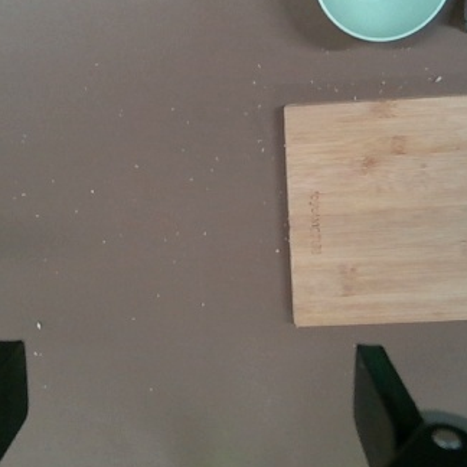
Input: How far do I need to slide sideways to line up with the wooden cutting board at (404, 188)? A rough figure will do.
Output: right 18 cm
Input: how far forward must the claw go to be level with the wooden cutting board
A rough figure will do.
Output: 39 cm
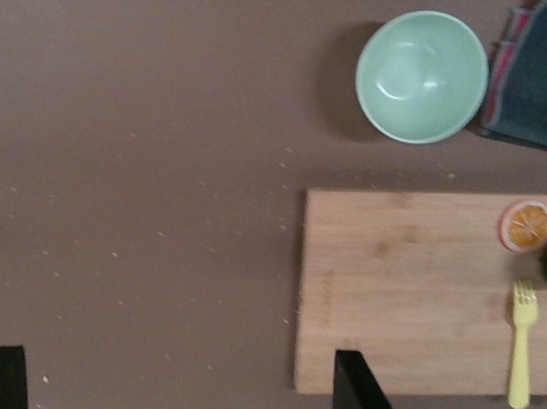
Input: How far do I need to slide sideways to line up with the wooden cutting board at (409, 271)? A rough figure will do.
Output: right 22 cm
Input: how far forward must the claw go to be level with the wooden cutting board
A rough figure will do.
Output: 38 cm
